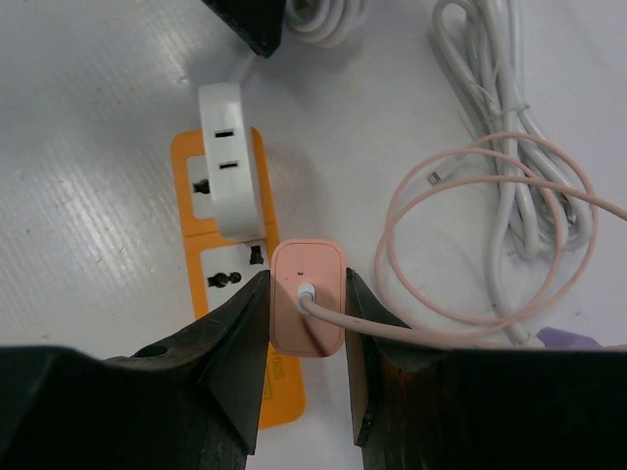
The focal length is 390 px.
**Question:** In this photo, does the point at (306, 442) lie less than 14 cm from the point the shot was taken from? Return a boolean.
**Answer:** True

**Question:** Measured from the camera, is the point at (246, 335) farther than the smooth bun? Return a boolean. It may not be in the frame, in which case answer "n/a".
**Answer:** n/a

